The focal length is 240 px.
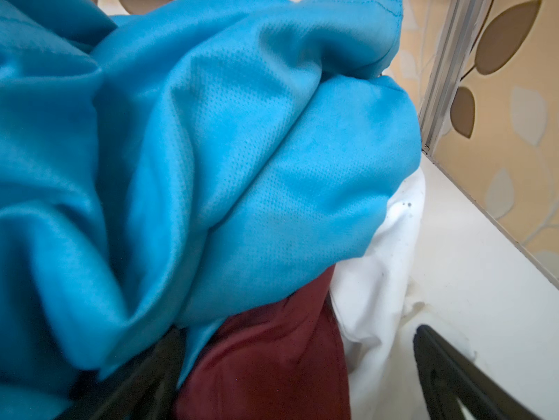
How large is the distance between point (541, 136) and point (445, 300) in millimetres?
243

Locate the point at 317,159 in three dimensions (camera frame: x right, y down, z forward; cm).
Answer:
(1.7, -2.0, 9.9)

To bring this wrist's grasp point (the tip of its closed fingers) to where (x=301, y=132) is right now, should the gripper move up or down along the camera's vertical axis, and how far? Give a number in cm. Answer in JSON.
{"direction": "up", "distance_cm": 8.0}

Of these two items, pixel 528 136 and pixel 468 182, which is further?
pixel 468 182

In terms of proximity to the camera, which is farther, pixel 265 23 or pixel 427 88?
pixel 427 88

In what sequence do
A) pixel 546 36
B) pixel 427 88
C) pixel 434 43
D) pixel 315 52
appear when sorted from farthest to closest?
pixel 427 88
pixel 434 43
pixel 546 36
pixel 315 52

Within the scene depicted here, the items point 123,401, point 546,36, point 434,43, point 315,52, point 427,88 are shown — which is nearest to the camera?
point 123,401

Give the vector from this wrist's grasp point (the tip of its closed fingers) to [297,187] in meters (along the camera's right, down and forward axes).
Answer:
(0.002, -0.057, 0.003)

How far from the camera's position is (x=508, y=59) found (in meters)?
0.29

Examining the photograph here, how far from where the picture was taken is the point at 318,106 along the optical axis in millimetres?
105

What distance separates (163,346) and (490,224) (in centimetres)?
34.6

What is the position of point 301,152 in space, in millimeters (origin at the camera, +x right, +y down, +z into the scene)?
(10, -23, 99)

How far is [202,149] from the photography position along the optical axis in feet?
0.29

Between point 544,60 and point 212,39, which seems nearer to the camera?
point 212,39

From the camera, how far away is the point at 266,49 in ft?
0.28

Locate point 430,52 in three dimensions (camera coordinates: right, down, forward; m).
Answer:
(0.265, -0.257, 0.386)

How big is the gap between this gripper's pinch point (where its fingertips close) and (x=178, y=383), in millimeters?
49

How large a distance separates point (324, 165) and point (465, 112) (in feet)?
1.42

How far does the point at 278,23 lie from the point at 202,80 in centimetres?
3.4

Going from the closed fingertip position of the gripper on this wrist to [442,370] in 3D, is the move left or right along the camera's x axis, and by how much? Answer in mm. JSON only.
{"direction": "right", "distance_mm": 45}

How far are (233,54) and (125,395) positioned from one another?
10.5cm

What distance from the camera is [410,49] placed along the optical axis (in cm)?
38.3

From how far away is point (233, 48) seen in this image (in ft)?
0.27

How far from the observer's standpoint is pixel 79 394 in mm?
88

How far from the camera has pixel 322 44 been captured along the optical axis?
0.10m

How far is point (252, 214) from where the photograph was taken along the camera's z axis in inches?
3.73

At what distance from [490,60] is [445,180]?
0.583 ft
